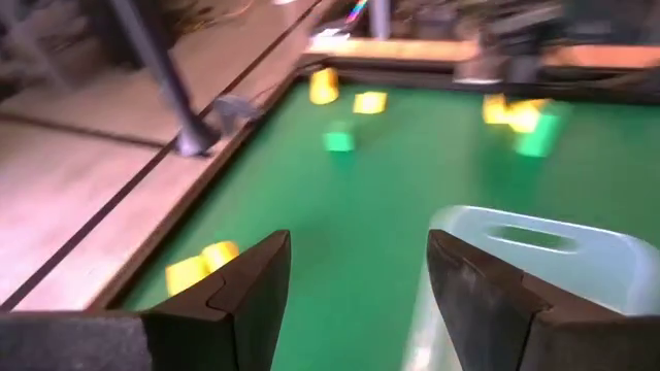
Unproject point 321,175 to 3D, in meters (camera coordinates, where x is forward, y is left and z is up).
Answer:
(0.433, 0.014, 0.016)

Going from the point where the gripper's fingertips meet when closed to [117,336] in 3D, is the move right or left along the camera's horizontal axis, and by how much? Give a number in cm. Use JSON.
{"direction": "left", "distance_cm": 3.3}

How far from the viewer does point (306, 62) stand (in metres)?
0.625

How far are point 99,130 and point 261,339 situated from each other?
9.043 feet

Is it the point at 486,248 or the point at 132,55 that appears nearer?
the point at 486,248

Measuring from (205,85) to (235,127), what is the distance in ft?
7.225

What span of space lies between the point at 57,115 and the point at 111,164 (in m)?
1.016

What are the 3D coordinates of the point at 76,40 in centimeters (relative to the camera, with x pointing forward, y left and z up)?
(300.2, 232.0, 134.1)

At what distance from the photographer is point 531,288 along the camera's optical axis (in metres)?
0.067

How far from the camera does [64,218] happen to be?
170.7 centimetres

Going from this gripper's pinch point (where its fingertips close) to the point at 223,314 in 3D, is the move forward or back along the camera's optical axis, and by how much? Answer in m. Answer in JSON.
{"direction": "back", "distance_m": 0.053}

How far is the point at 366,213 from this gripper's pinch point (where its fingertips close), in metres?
0.272

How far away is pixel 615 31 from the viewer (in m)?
0.247

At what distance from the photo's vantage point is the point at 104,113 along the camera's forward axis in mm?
2441

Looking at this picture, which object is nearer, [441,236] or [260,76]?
[441,236]

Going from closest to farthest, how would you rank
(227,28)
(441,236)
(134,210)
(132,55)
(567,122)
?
(441,236) → (567,122) → (134,210) → (132,55) → (227,28)

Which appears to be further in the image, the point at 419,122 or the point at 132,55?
the point at 132,55

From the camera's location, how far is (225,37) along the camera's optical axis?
3.092 m

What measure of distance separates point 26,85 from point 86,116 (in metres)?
1.177

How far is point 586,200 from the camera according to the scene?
0.351 metres

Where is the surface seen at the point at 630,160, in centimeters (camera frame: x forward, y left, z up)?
(38.0, -34.4, 3.2)

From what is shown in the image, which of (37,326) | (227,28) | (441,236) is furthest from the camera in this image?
(227,28)

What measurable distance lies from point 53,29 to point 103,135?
1.253 metres

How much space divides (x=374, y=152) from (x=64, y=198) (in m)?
2.070

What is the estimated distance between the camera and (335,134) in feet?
1.462

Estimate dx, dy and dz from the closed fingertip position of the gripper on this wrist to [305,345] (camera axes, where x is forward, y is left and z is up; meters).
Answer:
(0.178, 0.033, -0.117)

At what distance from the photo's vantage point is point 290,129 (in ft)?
1.686
